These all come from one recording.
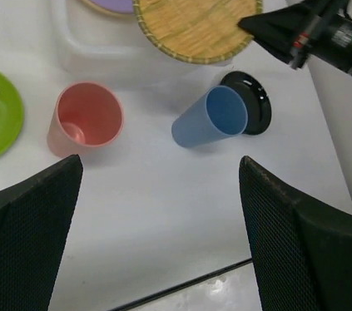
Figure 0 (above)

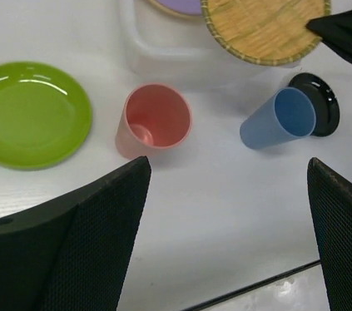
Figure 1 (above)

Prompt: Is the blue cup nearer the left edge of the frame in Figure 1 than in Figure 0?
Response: No

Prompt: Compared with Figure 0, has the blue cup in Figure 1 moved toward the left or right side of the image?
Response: Right

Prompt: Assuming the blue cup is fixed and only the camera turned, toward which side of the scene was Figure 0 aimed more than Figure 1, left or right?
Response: Right

